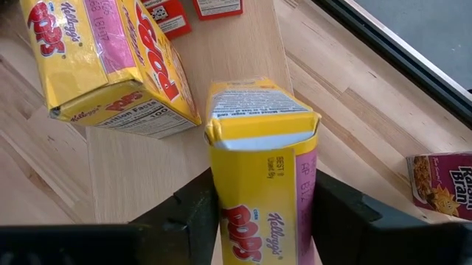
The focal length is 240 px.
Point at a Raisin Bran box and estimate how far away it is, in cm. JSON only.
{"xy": [442, 183], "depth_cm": 29.2}
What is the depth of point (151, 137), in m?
0.198
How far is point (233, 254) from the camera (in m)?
0.089
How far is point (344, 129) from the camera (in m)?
0.360
